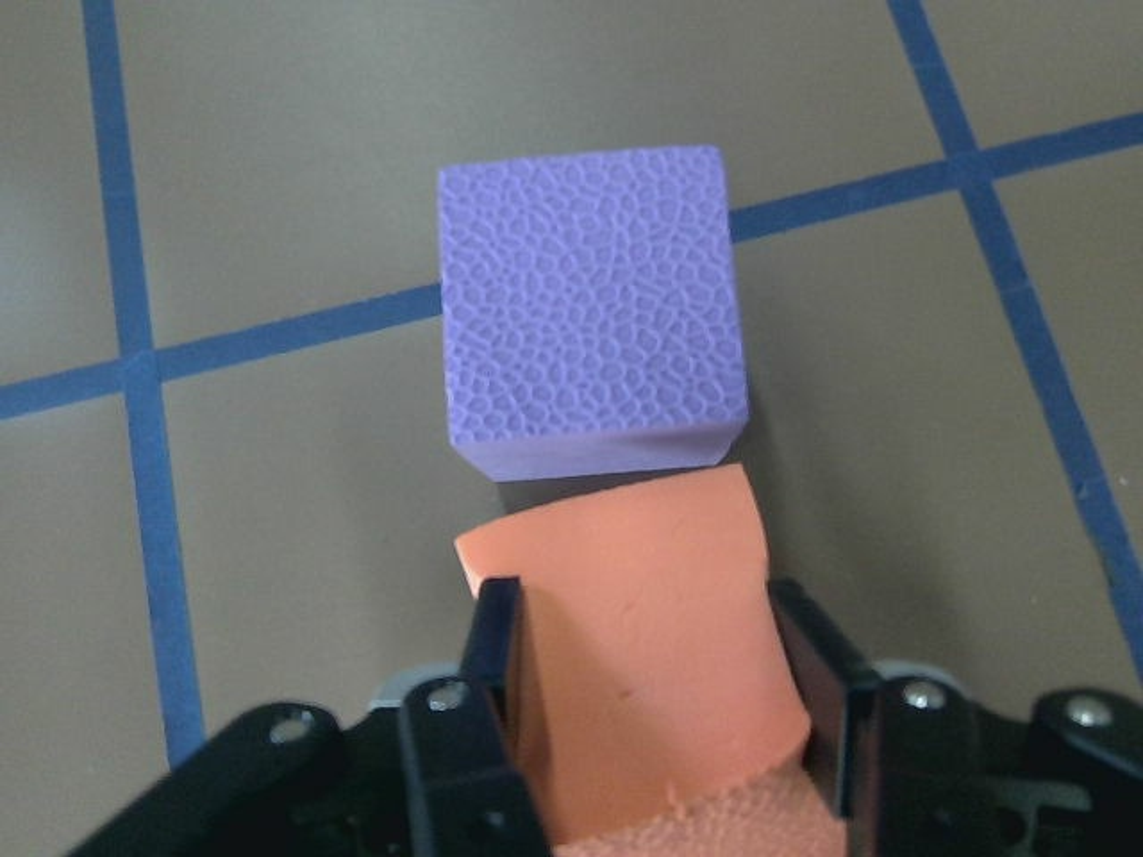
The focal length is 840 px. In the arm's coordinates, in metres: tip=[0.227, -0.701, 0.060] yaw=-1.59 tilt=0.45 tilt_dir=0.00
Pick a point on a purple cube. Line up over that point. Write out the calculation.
Purple cube: at (593, 334)
Going straight down, the gripper lands at: (646, 627)
Gap right in the image ≈ -0.009 m
Gap up in the image ≈ 0.056 m
Image right, in the arm's axes = (cos(yaw), sin(yaw)) = (cos(-1.59), sin(-1.59)) = (-0.019, -1.000)
Image up, in the arm's axes = (-sin(yaw), cos(yaw)) = (1.000, -0.019)
Move = gap right × image right + gap up × image up = -0.009 × (-0.019, -1.000) + 0.056 × (1.000, -0.019) = (0.056, 0.008) m
Target = tip + move = (0.227, -0.701) + (0.056, 0.008) = (0.283, -0.693) m
Distance to move = √(0.056² + 0.008²) = 0.057 m
Lined up to begin with (within 0.02 m)? 0.057 ≥ 0.02, so no
